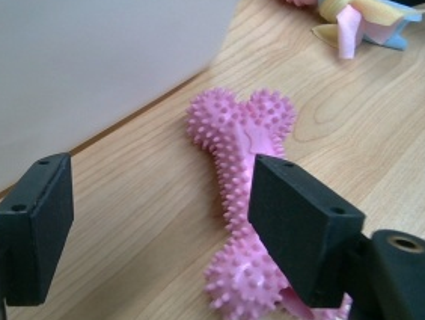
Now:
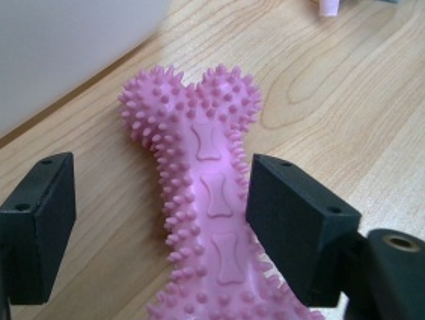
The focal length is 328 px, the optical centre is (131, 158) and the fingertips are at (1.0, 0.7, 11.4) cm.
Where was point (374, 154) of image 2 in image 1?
[387, 165]
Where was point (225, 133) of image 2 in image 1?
[269, 136]
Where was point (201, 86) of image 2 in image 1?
[250, 103]
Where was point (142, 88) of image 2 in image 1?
[206, 102]
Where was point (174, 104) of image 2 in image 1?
[230, 114]
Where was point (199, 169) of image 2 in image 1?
[252, 159]
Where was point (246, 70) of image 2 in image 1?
[283, 93]
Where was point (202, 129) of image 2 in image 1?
[252, 132]
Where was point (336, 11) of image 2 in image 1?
[353, 54]
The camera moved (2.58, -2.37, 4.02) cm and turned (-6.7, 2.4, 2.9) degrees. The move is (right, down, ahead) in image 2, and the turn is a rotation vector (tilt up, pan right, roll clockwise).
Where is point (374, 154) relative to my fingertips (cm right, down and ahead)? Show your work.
Match in image 1: (387, 165)
Lens distortion: small
Corrected for the turn = (387, 165) rotated by (6.7, -2.4, -2.9) degrees = (366, 115)
Disparity in y = 115 - 154 = -39 px
Pixels from centre = 115 - 158 = -43 px
Depth = (focal length * move down - pixels from centre * move ahead) / disparity = (328 * (-2.37) - (-43) * 4.02) / (-39) = (-777.36 - (-172.86)) / (-39) = -604.5 / (-39) = 15.5 cm
Right of the camera = (x - centre x) * depth / focal length = (374 - 131) * 15.5 / 328 = 11.5 cm
Down from the camera = (y - centre y) * depth / focal length = (154 - 158) * 15.5 / 328 = -0.2 cm
Offset = (right, down, depth) - fingertips = (11.5, -0.2, 15.5) - (1.0, 0.7, 11.4) = (10.5, -0.9, 4.1) cm
Between the fingers? no
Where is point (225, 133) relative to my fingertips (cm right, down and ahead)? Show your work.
Match in image 1: (269, 136)
Lens distortion: small
Corrected for the turn = (269, 136) rotated by (6.7, -2.4, -2.9) degrees = (253, 91)
Disparity in y = 91 - 133 = -42 px
Pixels from centre = 91 - 158 = -67 px
Depth = (focal length * move down - pixels from centre * move ahead) / disparity = (328 * (-2.37) - (-67) * 4.02) / (-42) = (-777.36 - (-269.34)) / (-42) = -508.02 / (-42) = 12.1 cm
Right of the camera = (x - centre x) * depth / focal length = (225 - 131) * 12.1 / 328 = 3.5 cm
Down from the camera = (y - centre y) * depth / focal length = (133 - 158) * 12.1 / 328 = -0.9 cm
Offset = (right, down, depth) - fingertips = (3.5, -0.9, 12.1) - (1.0, 0.7, 11.4) = (2.5, -1.6, 0.7) cm
Between the fingers? maybe
